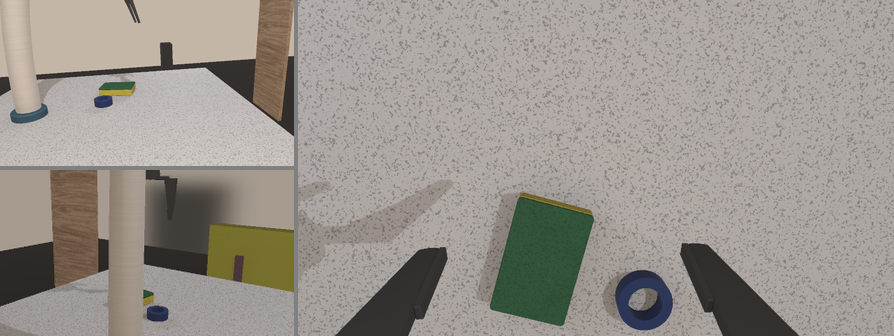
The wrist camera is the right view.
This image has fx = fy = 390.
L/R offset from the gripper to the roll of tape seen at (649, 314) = right 79 mm
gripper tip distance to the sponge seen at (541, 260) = 207 mm
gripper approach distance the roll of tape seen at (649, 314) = 155 mm
